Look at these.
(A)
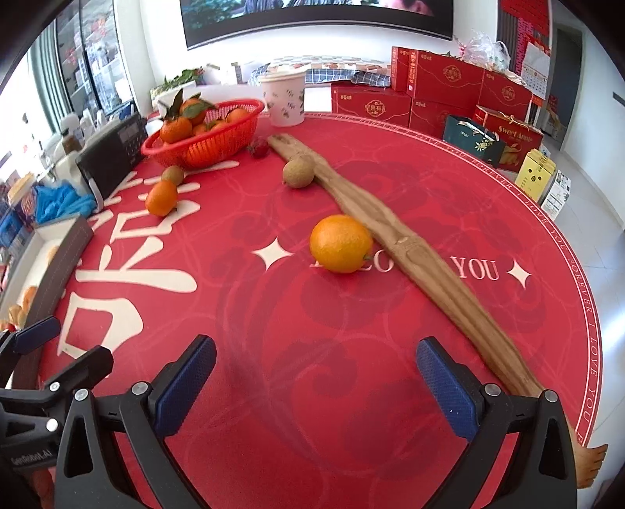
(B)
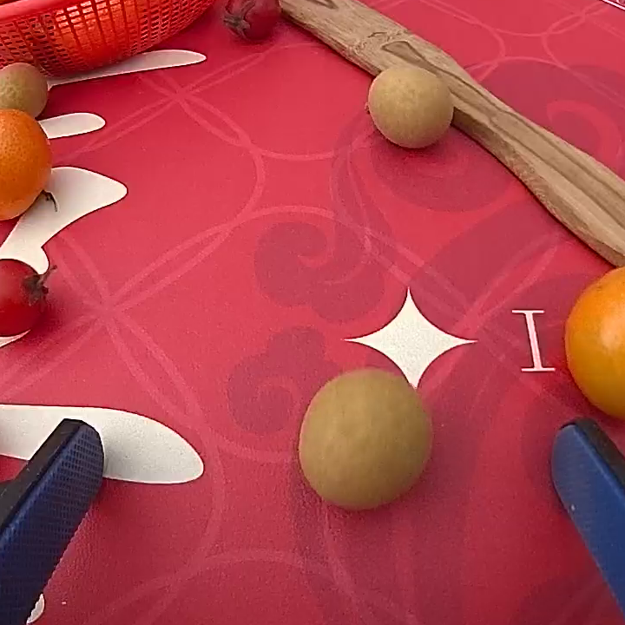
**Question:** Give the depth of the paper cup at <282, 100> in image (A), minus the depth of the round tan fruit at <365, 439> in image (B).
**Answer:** 187mm.

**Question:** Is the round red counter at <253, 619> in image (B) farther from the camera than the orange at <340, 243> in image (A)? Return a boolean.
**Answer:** False

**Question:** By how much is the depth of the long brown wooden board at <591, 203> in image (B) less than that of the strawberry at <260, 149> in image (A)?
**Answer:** 97mm.

